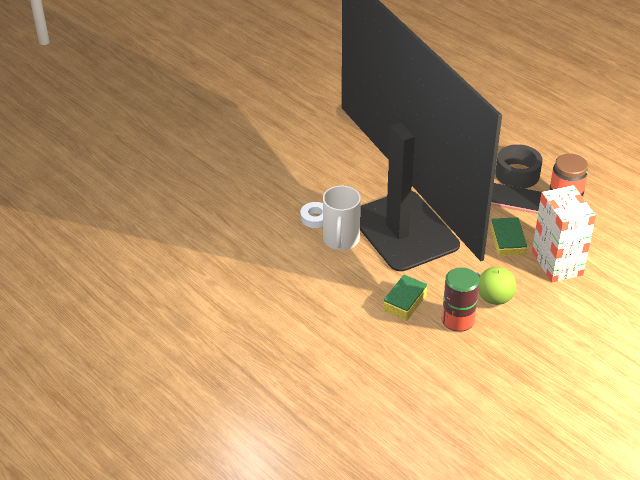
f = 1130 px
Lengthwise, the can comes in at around 0.13 m.
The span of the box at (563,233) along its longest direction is 0.20 m.
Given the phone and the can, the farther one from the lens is the phone.
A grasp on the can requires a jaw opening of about 0.06 m.
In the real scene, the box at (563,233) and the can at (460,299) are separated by 0.26 m, point to point.
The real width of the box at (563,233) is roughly 0.12 m.
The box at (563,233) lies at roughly 2.25 m from the camera.
